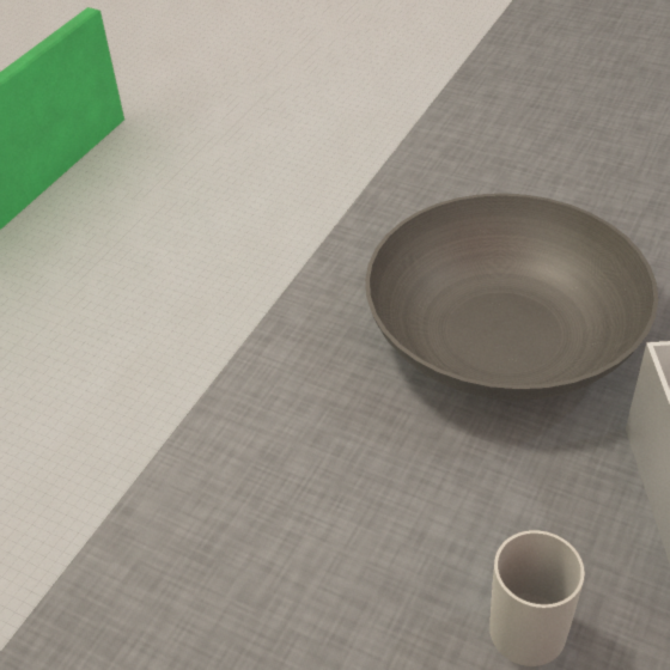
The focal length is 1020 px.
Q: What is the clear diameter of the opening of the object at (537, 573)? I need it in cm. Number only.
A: 4
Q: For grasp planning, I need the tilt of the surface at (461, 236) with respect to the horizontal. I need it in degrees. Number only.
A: 49
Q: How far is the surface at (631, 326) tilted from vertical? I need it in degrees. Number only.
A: 37
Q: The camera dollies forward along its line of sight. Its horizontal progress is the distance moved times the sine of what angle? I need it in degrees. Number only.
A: 45
